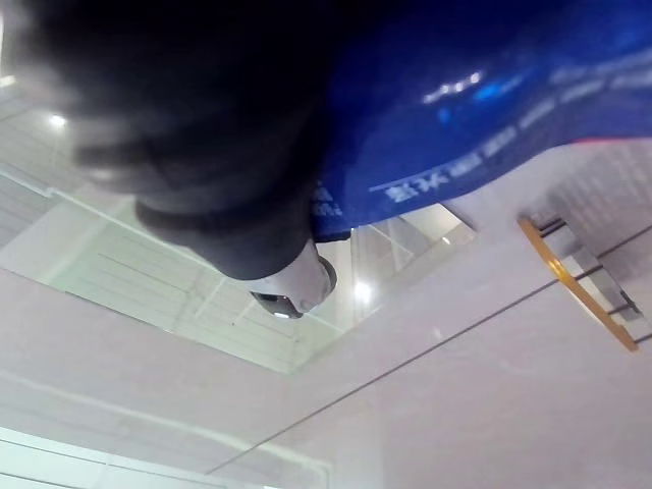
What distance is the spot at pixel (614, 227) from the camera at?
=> roughly 46.8cm
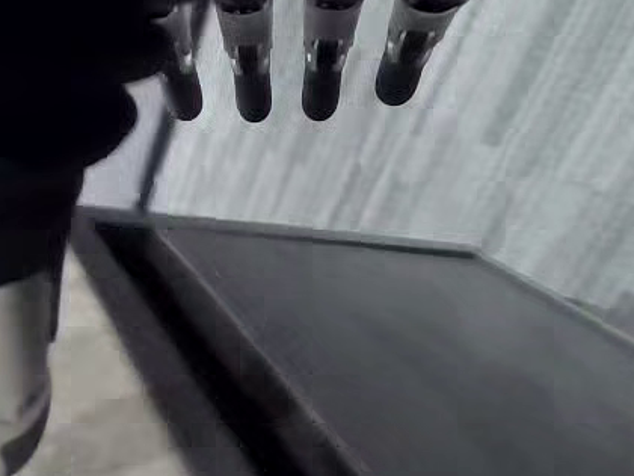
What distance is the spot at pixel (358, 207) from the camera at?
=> roughly 86.3cm
